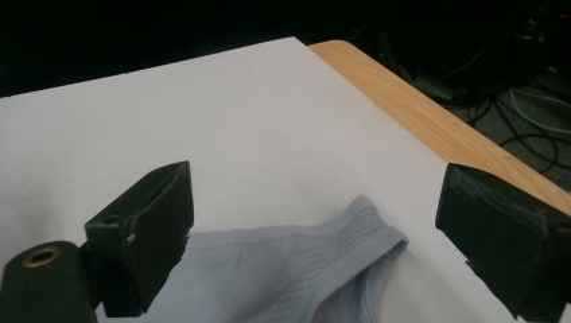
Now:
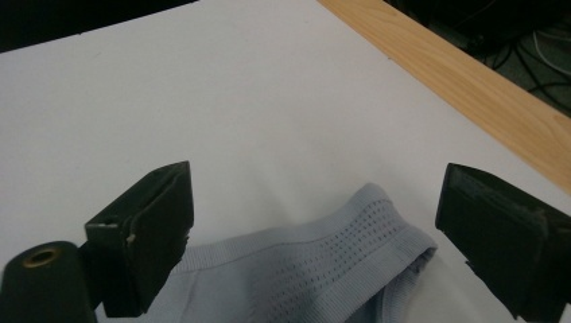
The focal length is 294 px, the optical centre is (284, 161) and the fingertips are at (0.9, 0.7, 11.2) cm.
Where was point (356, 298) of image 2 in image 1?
[346, 274]
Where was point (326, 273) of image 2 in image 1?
[326, 257]
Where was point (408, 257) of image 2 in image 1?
[387, 246]
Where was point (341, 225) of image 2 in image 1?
[341, 226]
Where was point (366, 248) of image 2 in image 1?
[358, 239]
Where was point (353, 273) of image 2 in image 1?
[348, 257]
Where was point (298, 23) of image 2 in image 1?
[304, 74]
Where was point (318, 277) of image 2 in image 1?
[319, 260]
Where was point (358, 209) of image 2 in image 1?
[353, 214]
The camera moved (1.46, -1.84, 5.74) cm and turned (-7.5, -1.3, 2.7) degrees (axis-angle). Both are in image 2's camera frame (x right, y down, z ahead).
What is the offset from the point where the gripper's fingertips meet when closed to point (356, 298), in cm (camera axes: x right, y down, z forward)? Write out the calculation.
In image 1: (346, 274)
Lens distortion: small
Without the rotation = (346, 274) rotated by (7.5, 1.3, -2.7) degrees = (355, 229)
Shift in y = 229 - 298 = -69 px
Pixels from centre = 229 - 161 = 68 px
Depth = (focal length * move down - pixels from centre * move ahead) / shift = (294 * (-1.84) - 68 * 5.74) / (-69) = (-540.96 - 390.32) / (-69) = -931.28 / (-69) = 13.5 cm
Right of the camera = (x - centre x) * depth / focal length = (356 - 284) * 13.5 / 294 = 3.3 cm
Down from the camera = (y - centre y) * depth / focal length = (298 - 161) * 13.5 / 294 = 6.3 cm
Offset = (right, down, depth) - fingertips = (3.3, 6.3, 13.5) - (0.9, 0.7, 11.2) = (2.4, 5.6, 2.3) cm
Between the fingers? no
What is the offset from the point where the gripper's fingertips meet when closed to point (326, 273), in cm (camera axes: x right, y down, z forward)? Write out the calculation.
In image 1: (326, 257)
Lens distortion: small
Without the rotation = (326, 257) rotated by (7.5, 1.3, -2.7) degrees = (335, 214)
Shift in y = 214 - 273 = -59 px
Pixels from centre = 214 - 161 = 53 px
Depth = (focal length * move down - pixels from centre * move ahead) / shift = (294 * (-1.84) - 53 * 5.74) / (-59) = (-540.96 - 304.22) / (-59) = -845.18 / (-59) = 14.3 cm
Right of the camera = (x - centre x) * depth / focal length = (326 - 284) * 14.3 / 294 = 2.0 cm
Down from the camera = (y - centre y) * depth / focal length = (273 - 161) * 14.3 / 294 = 5.4 cm
Offset = (right, down, depth) - fingertips = (2.0, 5.4, 14.3) - (0.9, 0.7, 11.2) = (1.1, 4.7, 3.1) cm
Between the fingers? no
